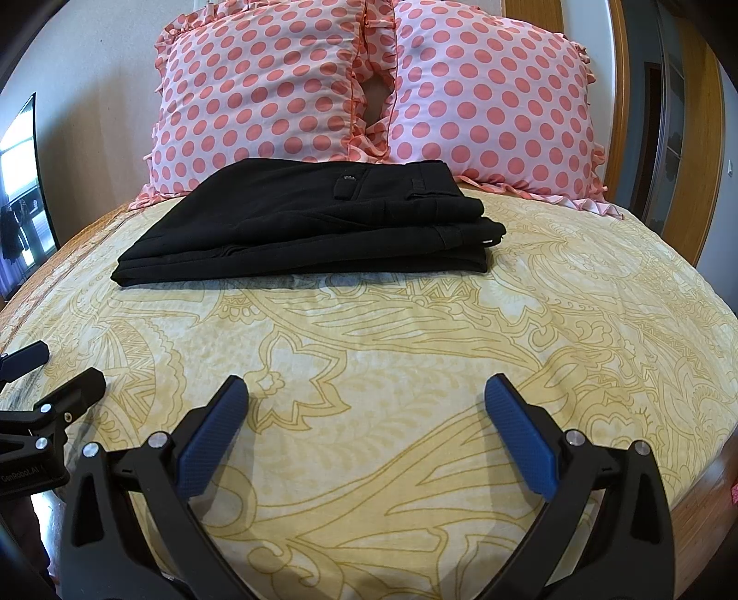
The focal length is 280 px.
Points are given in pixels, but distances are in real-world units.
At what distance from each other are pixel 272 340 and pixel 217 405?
0.057m

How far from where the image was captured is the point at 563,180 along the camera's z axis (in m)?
0.350

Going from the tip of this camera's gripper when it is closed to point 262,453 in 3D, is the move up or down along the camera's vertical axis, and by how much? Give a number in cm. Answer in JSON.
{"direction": "down", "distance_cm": 2.1}

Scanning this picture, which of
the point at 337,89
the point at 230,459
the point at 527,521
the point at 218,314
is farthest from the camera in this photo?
the point at 337,89

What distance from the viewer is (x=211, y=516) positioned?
67mm

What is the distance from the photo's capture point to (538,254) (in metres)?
0.213

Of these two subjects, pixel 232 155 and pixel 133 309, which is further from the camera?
pixel 232 155

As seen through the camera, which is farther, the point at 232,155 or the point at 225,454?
the point at 232,155

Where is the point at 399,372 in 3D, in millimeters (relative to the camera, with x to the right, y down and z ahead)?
(14, 31, 123)

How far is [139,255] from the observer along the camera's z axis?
181mm

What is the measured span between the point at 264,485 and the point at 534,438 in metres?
0.091

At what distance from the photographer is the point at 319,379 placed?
0.120 meters

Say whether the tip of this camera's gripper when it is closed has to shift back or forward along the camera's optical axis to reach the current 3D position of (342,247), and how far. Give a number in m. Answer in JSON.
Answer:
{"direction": "forward", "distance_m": 0.041}

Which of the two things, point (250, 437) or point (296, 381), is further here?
point (296, 381)

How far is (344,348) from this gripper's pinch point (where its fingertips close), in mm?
20

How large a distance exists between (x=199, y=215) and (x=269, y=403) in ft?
0.721

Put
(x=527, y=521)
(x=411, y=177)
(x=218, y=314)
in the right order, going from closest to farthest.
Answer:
(x=527, y=521)
(x=218, y=314)
(x=411, y=177)

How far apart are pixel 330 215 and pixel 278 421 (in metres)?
0.124

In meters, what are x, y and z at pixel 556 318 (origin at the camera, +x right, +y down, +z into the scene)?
(0.115, 0.010, 0.146)

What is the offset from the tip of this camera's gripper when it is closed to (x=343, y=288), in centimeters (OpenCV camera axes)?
(-1.6, -4.5, 4.6)

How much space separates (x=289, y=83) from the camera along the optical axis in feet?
1.130

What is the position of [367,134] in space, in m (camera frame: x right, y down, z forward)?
(-0.002, -0.300, 0.446)

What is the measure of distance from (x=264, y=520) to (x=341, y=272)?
0.494 ft

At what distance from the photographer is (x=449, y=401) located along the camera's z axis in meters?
0.110

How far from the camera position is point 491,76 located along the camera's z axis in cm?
29.7

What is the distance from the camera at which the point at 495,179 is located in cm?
37.7

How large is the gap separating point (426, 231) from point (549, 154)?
345 mm
